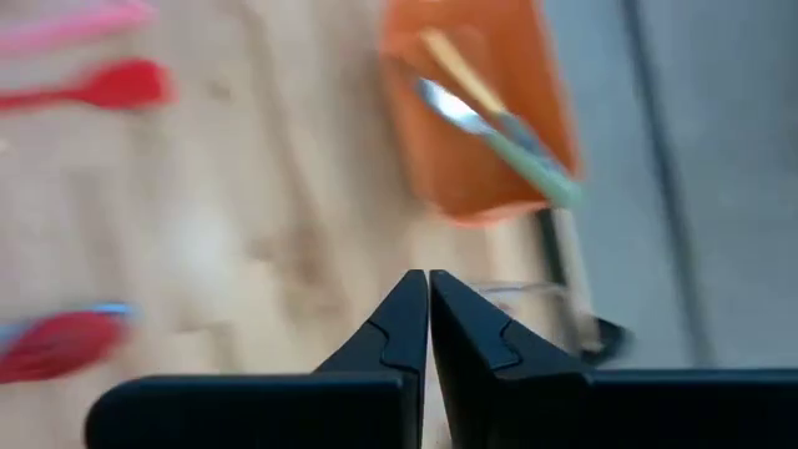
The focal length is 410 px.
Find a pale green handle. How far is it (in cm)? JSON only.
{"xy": [533, 167], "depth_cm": 34.9}
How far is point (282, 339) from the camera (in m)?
0.370
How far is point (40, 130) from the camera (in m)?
0.324
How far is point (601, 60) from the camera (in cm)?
133.7
